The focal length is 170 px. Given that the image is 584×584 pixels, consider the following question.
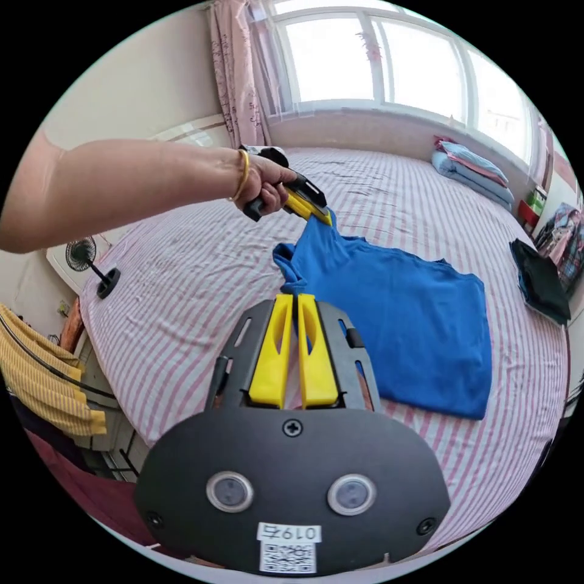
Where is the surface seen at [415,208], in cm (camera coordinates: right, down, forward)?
(53.6, -38.7, 57.2)

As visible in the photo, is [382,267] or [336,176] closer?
[382,267]

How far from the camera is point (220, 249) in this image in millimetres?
614

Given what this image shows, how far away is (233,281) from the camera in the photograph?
50.3 centimetres

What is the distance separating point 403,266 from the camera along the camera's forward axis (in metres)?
0.403

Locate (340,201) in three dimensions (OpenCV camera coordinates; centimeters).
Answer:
(20.8, -42.2, 66.7)

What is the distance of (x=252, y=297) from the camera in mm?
457

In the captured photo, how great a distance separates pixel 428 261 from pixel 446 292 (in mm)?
116

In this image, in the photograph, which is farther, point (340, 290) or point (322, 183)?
point (322, 183)

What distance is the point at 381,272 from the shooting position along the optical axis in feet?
1.335

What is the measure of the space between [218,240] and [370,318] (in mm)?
630

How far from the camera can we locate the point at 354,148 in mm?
1317

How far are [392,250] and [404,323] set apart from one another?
0.759 ft

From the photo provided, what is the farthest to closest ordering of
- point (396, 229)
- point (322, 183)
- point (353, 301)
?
1. point (322, 183)
2. point (396, 229)
3. point (353, 301)

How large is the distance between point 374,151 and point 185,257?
1.864 meters

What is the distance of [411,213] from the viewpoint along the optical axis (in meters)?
0.551

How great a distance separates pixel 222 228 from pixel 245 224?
4.47 inches

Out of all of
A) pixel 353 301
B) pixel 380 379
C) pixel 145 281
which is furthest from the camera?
pixel 145 281

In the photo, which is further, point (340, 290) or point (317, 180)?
point (317, 180)

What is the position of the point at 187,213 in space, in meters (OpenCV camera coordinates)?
(-0.677, -0.535, 0.900)

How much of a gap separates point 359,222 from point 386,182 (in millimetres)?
493

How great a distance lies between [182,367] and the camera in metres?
0.367

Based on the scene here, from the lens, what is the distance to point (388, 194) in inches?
25.72
